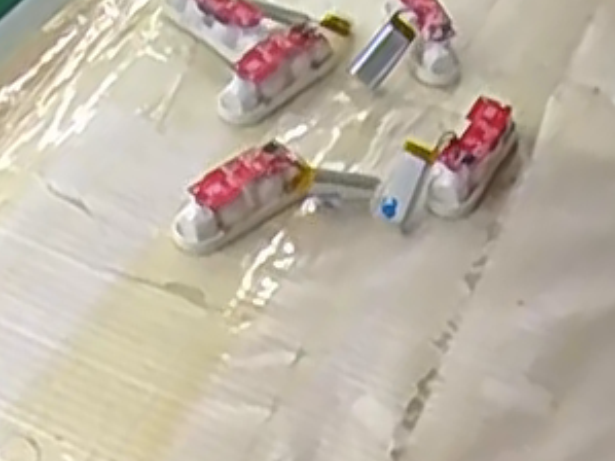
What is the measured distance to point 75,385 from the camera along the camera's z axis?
44.3 cm

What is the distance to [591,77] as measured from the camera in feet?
1.85

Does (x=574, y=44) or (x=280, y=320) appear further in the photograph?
(x=574, y=44)

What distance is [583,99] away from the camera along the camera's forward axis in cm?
55.4

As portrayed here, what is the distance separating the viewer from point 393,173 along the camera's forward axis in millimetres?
497

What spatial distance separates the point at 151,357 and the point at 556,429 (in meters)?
0.14

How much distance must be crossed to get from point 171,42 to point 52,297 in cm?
15.1

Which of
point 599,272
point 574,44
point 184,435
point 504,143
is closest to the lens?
point 184,435

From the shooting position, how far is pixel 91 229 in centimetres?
49.4

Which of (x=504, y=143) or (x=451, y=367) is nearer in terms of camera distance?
(x=451, y=367)

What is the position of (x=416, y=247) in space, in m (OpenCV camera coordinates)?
(0.043, 0.007, 0.492)

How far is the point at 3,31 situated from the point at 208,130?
0.12m

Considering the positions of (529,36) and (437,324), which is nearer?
(437,324)

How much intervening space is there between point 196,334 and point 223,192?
0.06 metres

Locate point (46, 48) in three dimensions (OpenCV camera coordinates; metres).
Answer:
(-0.117, -0.082, 0.570)

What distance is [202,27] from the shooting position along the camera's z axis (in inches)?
22.29

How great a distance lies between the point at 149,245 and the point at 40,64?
123mm

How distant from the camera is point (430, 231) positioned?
49.7 centimetres

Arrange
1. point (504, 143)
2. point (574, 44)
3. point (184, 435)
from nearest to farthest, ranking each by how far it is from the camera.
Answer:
point (184, 435) < point (504, 143) < point (574, 44)

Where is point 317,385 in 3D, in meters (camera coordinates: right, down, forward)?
(0.004, 0.054, 0.443)

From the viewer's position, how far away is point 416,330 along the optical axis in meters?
0.46

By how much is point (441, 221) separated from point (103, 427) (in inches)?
6.17

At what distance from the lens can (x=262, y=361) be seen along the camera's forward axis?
0.45 meters
